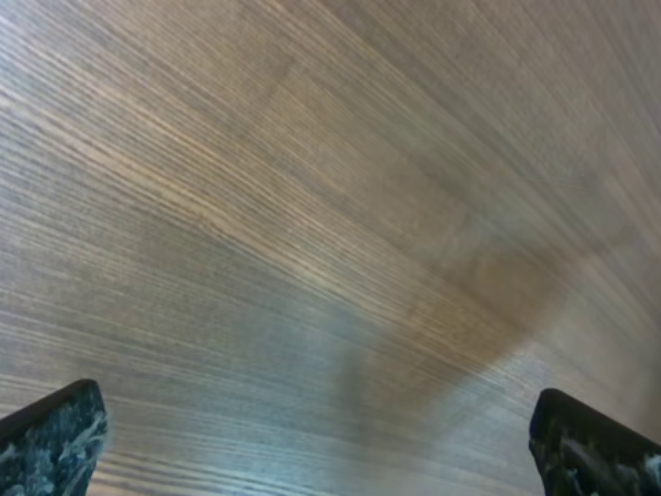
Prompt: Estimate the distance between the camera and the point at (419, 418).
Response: That's 34.1 cm.

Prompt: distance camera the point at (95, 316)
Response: I'd say 20.8 cm.

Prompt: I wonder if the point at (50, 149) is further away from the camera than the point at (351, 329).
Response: nope

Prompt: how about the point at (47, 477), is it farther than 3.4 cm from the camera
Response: yep

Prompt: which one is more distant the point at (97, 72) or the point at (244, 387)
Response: The point at (244, 387) sits farther back.

